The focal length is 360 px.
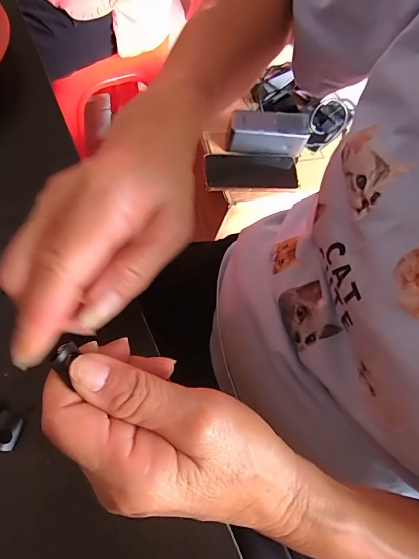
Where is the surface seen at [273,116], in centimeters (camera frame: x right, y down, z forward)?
(8.6, -26.9, 66.1)

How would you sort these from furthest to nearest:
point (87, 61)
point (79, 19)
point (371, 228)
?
point (87, 61) > point (79, 19) > point (371, 228)

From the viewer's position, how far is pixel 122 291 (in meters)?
0.165

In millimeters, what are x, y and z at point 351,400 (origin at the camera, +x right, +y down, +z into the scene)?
(88, 85, 271)

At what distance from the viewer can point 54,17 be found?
620mm

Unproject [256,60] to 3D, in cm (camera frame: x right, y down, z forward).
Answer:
(2.5, -16.0, 28.9)

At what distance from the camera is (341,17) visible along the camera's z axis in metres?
0.264

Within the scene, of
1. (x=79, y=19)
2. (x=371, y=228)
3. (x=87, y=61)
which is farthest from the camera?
(x=87, y=61)

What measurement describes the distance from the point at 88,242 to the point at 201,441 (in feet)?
0.298

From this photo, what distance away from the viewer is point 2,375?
0.641 ft

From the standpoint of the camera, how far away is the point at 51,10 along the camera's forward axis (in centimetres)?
61.5

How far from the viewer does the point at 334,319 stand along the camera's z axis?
28.3cm

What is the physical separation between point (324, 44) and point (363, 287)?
0.170m

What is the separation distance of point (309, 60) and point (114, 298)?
25.0 cm

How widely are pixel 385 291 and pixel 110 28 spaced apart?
73.4cm

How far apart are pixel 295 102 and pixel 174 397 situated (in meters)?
0.723

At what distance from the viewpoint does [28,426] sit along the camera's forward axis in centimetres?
19.0

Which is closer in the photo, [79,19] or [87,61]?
[79,19]

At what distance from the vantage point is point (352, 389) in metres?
0.272

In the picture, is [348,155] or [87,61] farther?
[87,61]

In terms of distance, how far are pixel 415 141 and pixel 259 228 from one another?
0.646 feet

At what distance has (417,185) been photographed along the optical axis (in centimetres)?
21.7
